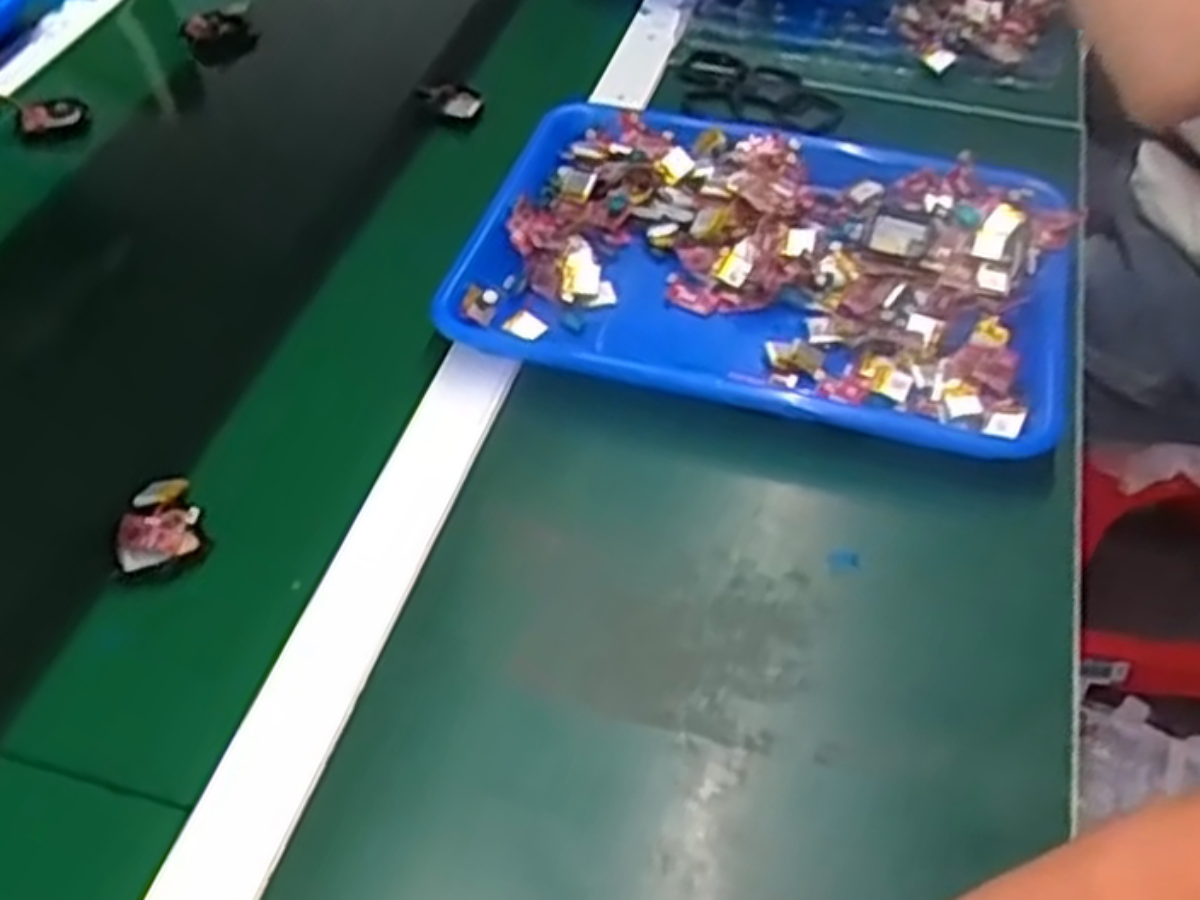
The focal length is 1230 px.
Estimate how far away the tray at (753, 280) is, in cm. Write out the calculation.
Opposite edges: (467, 239), (1070, 357)
Real span ≈ 36.0 cm
Span in the image = sqrt((1070 - 467)^2 + (357 - 239)^2) = 614 px
Distance from the camera = focal length * real span / span in the image = 1230 * 36.0 / 614 = 72.1 cm
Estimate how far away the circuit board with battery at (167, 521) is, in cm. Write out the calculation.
Opposite edges: (164, 477), (164, 574)
Real span ≈ 4.6 cm
Span in the image = 574 - 477 = 97 px
Distance from the camera = focal length * real span / span in the image = 1230 * 4.6 / 97 = 58.3 cm
